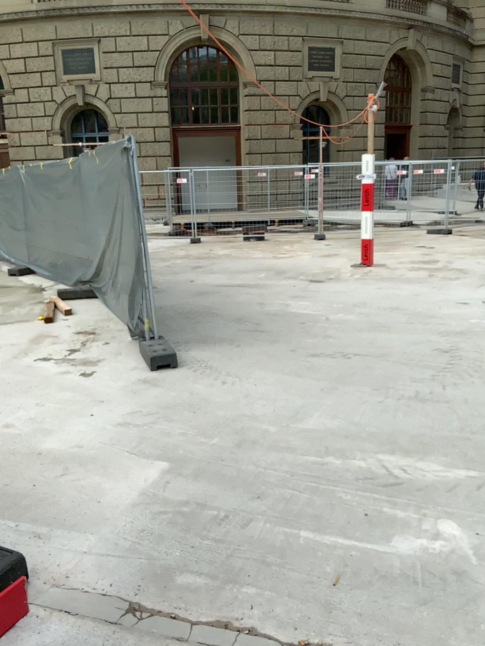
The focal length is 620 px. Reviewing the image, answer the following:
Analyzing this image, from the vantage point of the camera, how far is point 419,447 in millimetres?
3786

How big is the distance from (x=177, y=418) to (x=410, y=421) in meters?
1.60

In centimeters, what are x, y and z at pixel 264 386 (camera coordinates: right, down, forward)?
(18, 51, 492)

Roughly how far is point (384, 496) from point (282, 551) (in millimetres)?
730

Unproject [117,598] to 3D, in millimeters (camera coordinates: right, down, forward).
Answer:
(-500, 1098, 2438)

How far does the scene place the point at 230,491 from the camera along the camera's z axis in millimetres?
3301

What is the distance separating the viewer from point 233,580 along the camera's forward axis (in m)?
2.55

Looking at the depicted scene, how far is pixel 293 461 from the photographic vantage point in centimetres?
362

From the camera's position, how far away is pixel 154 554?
275 centimetres

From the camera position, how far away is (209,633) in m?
2.22

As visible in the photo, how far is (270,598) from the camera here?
243 centimetres

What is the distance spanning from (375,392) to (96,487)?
7.65ft

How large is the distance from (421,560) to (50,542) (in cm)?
168

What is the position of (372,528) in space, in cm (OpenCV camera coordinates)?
(62, 98, 291)

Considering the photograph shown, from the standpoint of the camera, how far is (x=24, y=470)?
3577 mm

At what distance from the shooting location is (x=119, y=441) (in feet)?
13.0
